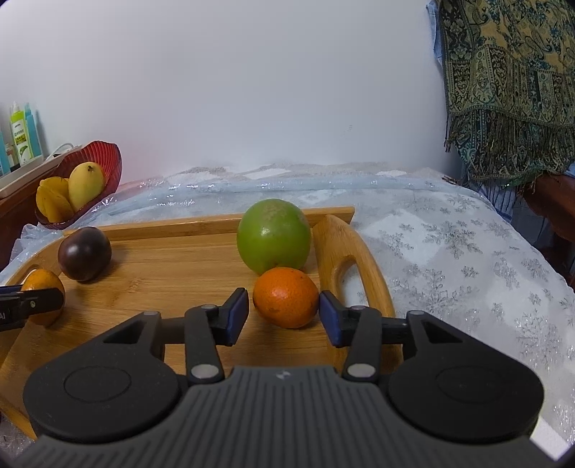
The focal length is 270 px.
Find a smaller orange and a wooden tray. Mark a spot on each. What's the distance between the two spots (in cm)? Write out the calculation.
Smaller orange: pixel (284, 296), depth ≈ 13.3 cm
Wooden tray: pixel (166, 267), depth ≈ 23.3 cm
Gap across the image ≈ 11.1 cm
Depth gap = 23.3 - 13.3 = 10.0 cm
Straight-line distance = sqrt(gap across the image^2 + depth gap^2) = sqrt(11.1^2 + 10.0^2) = 14.9 cm
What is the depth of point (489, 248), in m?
0.235
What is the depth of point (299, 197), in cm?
36.4
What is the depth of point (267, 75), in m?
0.498
